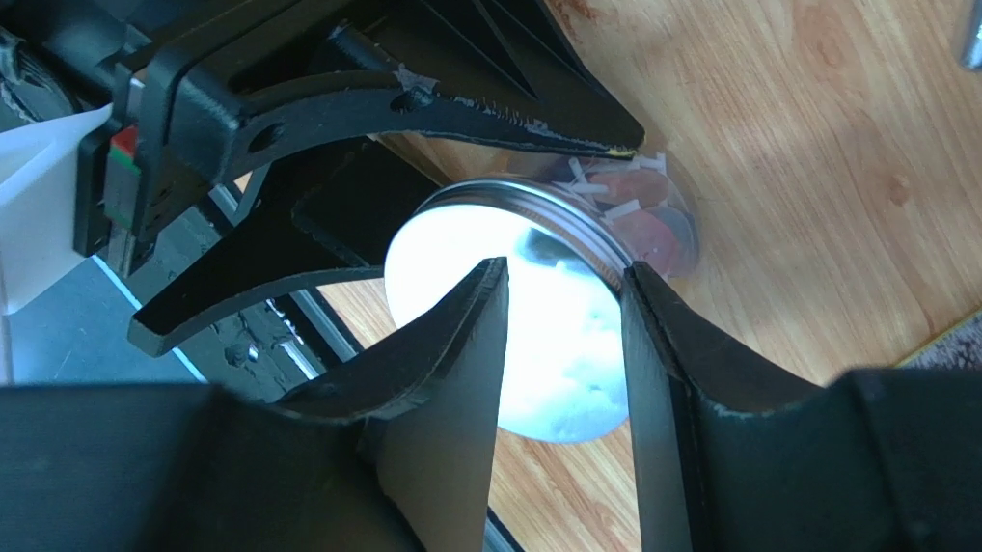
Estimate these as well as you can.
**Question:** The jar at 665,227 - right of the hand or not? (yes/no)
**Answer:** Yes.

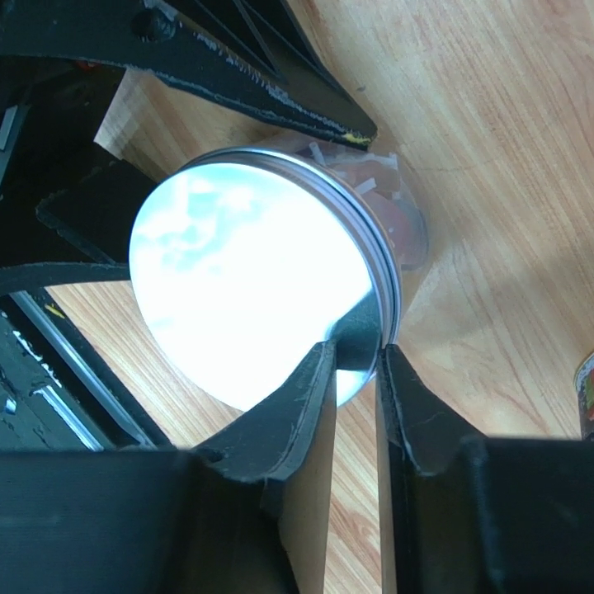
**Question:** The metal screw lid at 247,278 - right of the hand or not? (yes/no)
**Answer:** No.

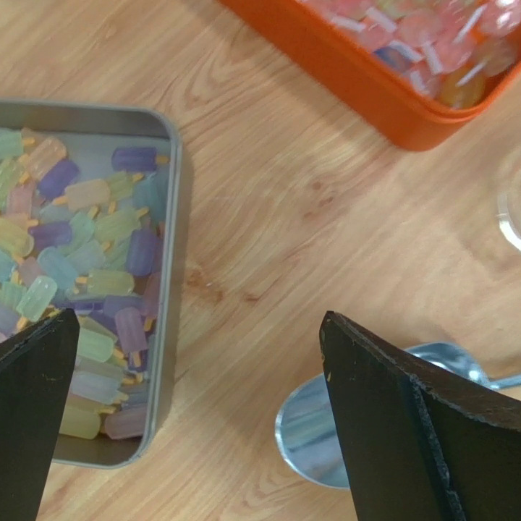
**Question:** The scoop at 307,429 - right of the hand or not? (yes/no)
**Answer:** Yes.

